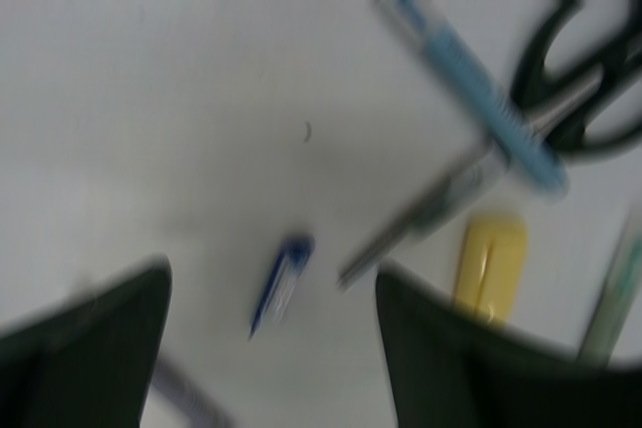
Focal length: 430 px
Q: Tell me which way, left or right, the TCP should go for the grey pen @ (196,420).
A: left
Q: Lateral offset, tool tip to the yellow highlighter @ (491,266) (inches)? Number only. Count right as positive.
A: 3.6
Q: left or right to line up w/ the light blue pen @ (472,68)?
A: right
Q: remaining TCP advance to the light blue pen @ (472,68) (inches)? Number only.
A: 2.1
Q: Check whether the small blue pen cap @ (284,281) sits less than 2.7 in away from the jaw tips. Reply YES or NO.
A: YES
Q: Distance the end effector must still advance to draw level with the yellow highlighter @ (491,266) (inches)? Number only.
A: 0.7
